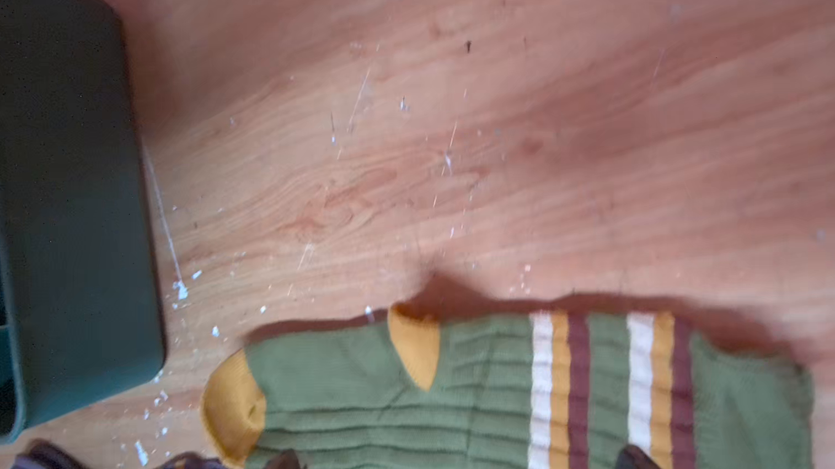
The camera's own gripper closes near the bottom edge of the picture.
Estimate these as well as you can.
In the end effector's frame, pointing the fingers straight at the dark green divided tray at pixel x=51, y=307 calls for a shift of 24.9 centimeters to the left and 4.2 centimeters down.
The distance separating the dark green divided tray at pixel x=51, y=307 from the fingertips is 28.4 centimeters.
